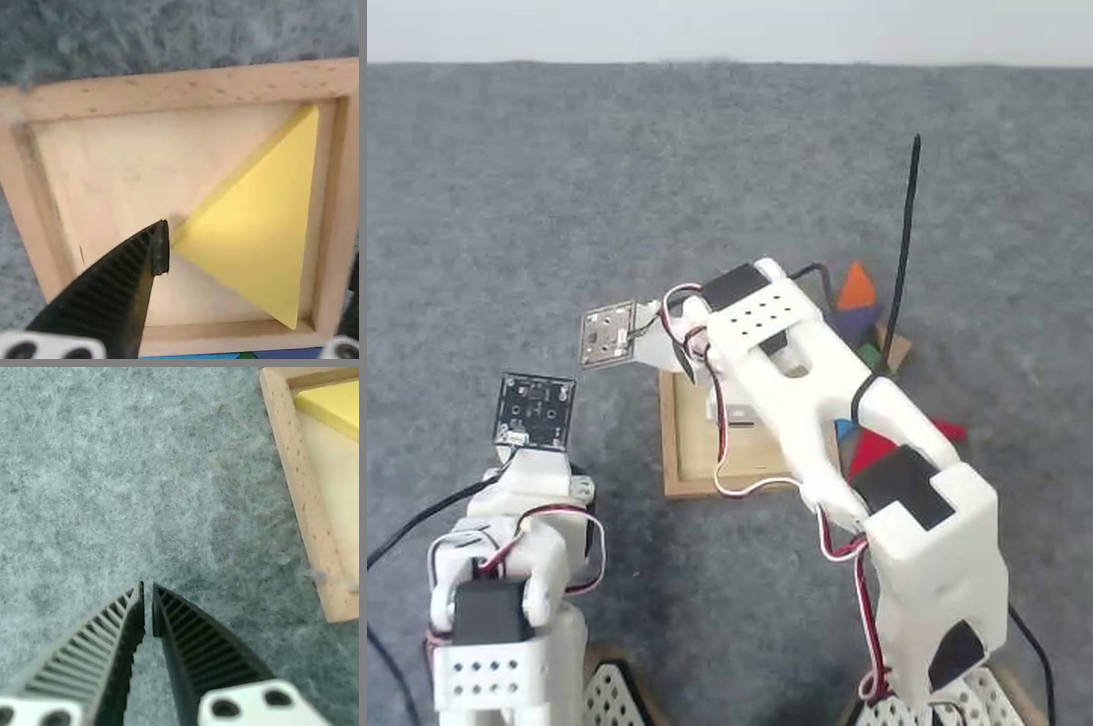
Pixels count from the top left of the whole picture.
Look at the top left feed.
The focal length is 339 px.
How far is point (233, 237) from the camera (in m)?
0.140
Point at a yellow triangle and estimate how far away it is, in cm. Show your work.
Pixel: (265, 224)
Edge pixels: (200, 206), (308, 218)
Span in pixels = sqrt((308 - 200)**2 + (218 - 206)**2) = 109 px
Physical span ~ 4.4 cm
Distance = focal length * physical span / span in pixels = 339 * 4.4 / 109 = 13.7 cm
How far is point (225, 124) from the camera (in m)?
0.129
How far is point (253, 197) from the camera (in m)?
0.133
